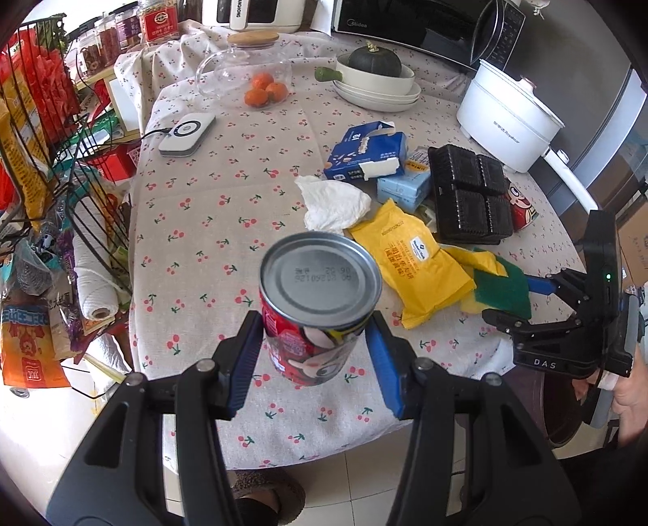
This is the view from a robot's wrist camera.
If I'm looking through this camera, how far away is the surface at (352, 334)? 9.7 centimeters.
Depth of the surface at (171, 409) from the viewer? 6.2 centimeters.
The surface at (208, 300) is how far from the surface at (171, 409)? 14.6 centimeters.
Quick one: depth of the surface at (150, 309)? 18.6 centimeters.
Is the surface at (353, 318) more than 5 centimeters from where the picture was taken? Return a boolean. True
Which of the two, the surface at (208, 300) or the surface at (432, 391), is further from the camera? The surface at (208, 300).
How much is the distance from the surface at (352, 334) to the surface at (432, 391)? 4.3 centimeters.
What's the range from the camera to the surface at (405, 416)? 6.2 centimeters.
